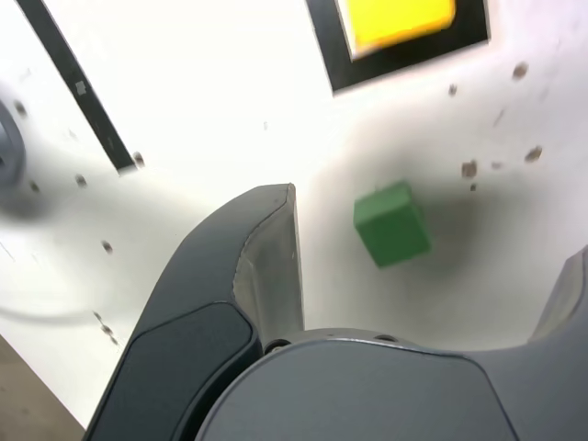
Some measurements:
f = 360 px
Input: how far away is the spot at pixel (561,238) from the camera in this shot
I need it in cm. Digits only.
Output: 25.9
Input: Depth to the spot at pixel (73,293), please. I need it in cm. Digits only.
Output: 38.1
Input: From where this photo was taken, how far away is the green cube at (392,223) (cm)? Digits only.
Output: 23.4
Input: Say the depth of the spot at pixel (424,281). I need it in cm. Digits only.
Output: 29.7
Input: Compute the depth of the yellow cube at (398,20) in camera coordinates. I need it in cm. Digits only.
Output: 20.0
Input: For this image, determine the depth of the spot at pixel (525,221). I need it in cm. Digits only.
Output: 25.9
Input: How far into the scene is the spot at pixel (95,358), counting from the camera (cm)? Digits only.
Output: 42.9
